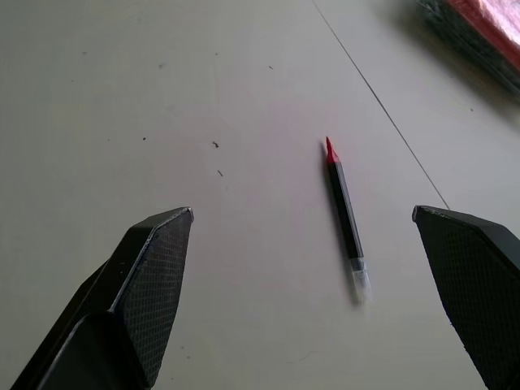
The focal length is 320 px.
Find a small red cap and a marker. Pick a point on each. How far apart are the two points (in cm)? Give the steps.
Small red cap: at (333, 158), depth ≈ 26.6 cm
Marker: at (360, 274), depth ≈ 24.4 cm
Offset across the image ≈ 9.3 cm
Depth offset = 26.6 - 24.4 = 2.2 cm
Total distance = √(offset across the image² + depth offset²) = √(9.3² + 2.2²) = 9.6 cm
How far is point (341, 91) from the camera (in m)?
0.32
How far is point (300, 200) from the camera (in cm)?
25.8
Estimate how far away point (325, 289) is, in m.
0.23
